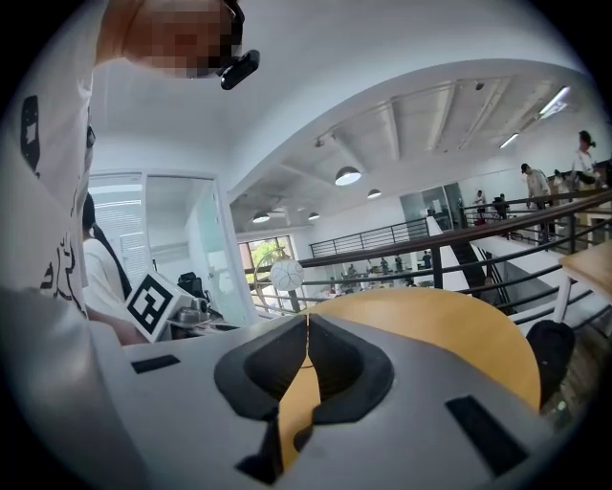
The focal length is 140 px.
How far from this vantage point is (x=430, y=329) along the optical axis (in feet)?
1.233

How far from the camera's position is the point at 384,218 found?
5419mm

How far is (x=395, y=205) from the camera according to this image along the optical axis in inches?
200.73

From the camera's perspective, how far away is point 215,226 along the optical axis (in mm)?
1859

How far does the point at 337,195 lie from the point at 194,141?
17.248ft

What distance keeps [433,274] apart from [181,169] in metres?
2.754

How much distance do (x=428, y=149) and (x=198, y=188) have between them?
6.767m

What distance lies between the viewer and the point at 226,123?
181.9cm

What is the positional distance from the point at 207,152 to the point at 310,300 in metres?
2.438

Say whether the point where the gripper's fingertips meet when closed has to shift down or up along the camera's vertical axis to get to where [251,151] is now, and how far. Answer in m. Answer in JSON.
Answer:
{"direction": "up", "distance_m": 1.213}

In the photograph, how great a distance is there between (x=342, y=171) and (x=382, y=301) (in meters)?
2.515

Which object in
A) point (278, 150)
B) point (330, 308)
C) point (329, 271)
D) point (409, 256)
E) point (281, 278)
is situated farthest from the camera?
point (329, 271)

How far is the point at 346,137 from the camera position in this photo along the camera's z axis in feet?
10.829

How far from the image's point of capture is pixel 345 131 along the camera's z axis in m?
3.085

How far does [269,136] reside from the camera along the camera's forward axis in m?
1.353

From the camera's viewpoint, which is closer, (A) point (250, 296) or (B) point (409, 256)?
(A) point (250, 296)

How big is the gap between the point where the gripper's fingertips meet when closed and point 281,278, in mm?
410

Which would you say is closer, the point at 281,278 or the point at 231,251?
the point at 281,278

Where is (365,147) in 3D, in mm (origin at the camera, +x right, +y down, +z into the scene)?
(1829, -3009, 3814)

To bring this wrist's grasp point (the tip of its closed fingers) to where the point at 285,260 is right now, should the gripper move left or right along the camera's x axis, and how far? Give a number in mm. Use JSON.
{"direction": "left", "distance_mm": 72}

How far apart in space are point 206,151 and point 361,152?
4380 mm

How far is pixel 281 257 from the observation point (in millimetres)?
555

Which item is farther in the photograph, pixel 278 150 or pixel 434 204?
pixel 434 204

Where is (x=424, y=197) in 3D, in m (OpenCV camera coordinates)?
(4.573, -1.849, 4.593)

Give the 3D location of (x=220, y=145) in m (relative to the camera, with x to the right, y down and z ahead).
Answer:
(-1.343, -1.546, 1.805)

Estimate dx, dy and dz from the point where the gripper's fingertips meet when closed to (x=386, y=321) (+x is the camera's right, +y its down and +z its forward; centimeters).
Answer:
(34.3, 26.6, 41.6)

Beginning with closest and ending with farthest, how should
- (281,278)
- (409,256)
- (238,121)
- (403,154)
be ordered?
(281,278) → (238,121) → (403,154) → (409,256)
